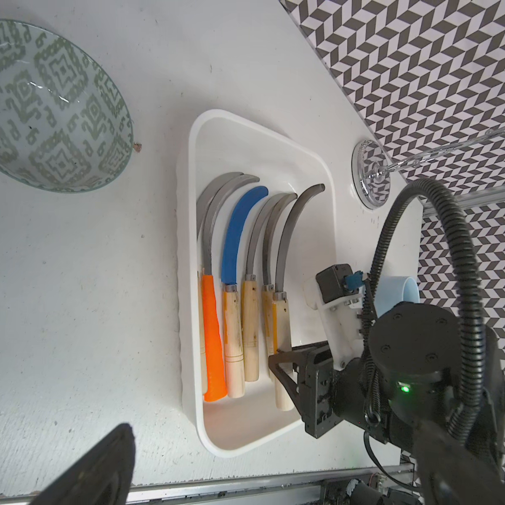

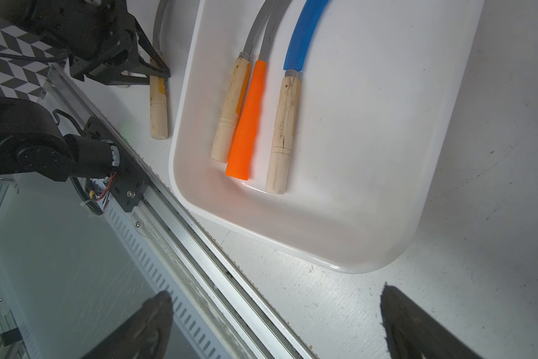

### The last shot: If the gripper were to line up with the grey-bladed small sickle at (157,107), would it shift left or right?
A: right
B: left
B

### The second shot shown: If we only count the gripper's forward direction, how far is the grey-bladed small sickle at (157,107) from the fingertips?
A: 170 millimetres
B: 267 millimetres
B

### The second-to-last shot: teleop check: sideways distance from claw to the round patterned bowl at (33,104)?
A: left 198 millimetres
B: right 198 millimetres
A

